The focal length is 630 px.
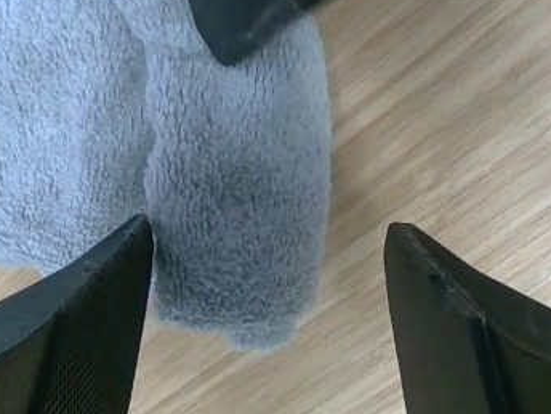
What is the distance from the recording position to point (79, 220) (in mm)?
172

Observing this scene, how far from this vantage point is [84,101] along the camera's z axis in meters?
0.165

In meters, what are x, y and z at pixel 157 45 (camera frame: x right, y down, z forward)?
(-0.027, -0.037, 0.144)

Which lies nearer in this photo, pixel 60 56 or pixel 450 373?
pixel 450 373

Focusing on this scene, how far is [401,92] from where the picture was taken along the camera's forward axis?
0.527 ft

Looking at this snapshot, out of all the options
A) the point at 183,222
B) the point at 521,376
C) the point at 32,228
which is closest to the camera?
the point at 521,376

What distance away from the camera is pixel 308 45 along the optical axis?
145 mm

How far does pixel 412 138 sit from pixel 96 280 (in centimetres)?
9.2

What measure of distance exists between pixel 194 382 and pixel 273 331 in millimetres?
48

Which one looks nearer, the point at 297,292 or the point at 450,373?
the point at 450,373

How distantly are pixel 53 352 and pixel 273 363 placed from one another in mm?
109

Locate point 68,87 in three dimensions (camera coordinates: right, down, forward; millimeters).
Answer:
(-55, -32, 165)

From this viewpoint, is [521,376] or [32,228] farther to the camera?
[32,228]

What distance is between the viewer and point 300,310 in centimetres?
15.9

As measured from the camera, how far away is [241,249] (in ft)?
0.491

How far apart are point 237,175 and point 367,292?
0.182ft

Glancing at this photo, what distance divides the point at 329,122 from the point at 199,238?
0.042 m

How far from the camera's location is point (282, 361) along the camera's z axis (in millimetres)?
187

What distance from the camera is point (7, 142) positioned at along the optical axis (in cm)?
17.2

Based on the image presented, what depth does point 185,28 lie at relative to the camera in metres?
0.141

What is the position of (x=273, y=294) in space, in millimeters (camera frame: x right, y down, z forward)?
(-1, 21, 153)

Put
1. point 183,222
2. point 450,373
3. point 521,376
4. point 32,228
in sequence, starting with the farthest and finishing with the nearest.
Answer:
1. point 32,228
2. point 183,222
3. point 450,373
4. point 521,376

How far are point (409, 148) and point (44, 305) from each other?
0.336 feet
